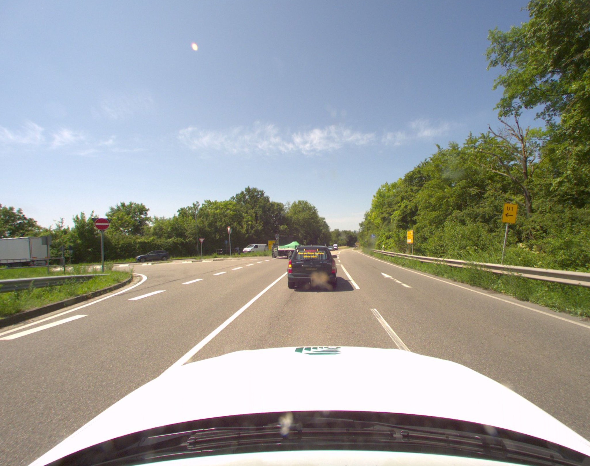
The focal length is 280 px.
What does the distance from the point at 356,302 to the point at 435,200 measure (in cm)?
1640

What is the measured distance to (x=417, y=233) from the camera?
78.0ft

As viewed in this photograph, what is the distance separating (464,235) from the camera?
14247 mm

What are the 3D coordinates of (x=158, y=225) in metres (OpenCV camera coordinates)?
(-22.52, -1.18, 48.35)

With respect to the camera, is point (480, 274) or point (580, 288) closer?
point (580, 288)

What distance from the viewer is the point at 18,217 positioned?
47928mm

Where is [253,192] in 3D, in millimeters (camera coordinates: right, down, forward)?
(-9681, -9511, 67878)

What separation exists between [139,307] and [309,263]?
4621mm

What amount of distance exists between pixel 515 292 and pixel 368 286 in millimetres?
4137

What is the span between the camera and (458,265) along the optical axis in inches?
432

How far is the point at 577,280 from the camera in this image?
567cm

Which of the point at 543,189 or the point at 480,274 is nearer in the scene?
the point at 480,274

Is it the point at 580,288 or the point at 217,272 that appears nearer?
the point at 580,288

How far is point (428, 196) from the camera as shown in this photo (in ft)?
69.4

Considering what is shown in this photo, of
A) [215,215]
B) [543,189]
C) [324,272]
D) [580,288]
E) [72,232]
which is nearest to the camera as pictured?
[580,288]

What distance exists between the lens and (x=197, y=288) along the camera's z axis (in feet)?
31.5

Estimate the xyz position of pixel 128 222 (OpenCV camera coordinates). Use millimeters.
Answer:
(-27942, -1633, 49415)

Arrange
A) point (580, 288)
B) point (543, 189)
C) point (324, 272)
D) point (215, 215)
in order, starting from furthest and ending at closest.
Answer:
point (215, 215) → point (543, 189) → point (324, 272) → point (580, 288)

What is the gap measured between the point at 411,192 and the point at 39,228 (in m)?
61.0

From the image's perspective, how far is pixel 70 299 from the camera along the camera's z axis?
25.4 ft

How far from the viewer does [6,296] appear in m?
6.27

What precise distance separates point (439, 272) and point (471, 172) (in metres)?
9.53

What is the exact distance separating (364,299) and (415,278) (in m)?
5.21
